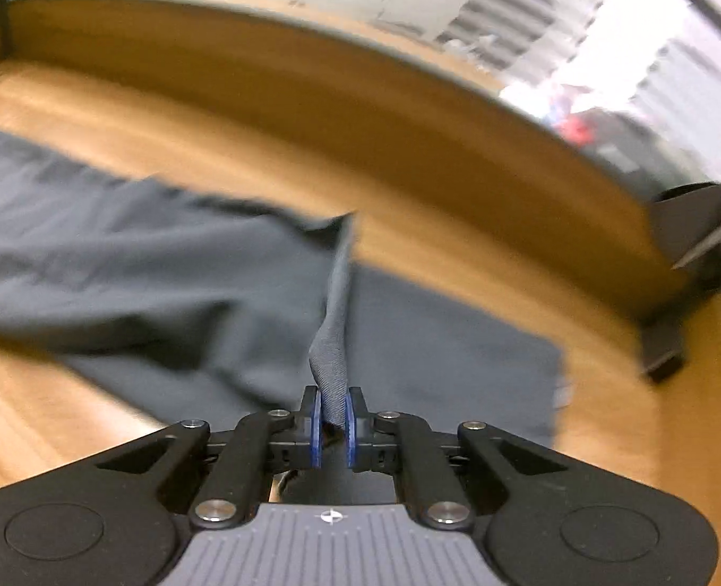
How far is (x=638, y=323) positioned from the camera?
37.7 centimetres

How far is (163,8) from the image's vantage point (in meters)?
0.323

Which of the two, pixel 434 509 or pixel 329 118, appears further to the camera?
pixel 329 118

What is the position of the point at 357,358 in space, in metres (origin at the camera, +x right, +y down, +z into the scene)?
(-0.002, 0.043, 0.255)

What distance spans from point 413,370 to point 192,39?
41.2cm

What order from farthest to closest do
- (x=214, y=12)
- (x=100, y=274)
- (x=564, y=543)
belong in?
(x=214, y=12) > (x=100, y=274) > (x=564, y=543)

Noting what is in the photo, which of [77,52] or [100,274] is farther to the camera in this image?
[77,52]

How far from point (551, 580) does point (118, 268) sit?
0.879 ft

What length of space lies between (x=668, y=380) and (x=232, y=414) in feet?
1.384

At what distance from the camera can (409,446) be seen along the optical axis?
0.271 feet

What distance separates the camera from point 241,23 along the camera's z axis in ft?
1.056

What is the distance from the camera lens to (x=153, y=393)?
181mm

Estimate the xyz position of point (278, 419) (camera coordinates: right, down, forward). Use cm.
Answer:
(-2.1, 3.3, 9.7)

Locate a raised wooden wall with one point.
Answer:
(344, 99)

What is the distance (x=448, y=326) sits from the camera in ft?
0.944

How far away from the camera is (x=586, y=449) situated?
9.97 inches

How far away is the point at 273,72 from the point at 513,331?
0.336m

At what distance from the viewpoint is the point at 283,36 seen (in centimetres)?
32.3
